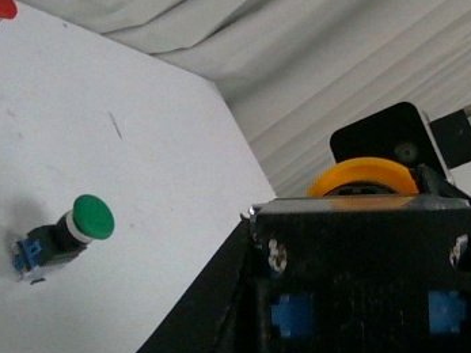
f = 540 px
How wide is the green button from the gripper's point of view, in centimetres? Number only. 3.8
